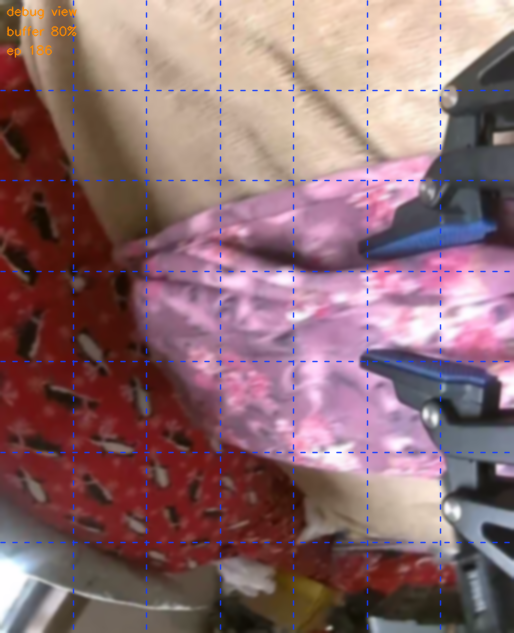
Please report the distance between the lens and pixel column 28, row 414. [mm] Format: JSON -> {"result_mm": 237}
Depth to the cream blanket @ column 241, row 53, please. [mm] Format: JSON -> {"result_mm": 93}
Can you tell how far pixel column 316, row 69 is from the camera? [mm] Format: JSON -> {"result_mm": 88}
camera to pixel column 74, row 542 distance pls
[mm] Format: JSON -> {"result_mm": 259}
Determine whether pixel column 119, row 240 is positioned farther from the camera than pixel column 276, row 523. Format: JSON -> {"result": false}
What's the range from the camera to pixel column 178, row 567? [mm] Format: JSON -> {"result_mm": 377}
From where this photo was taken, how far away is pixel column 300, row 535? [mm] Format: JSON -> {"result_mm": 646}
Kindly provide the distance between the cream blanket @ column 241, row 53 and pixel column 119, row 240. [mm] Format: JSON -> {"result_mm": 157}
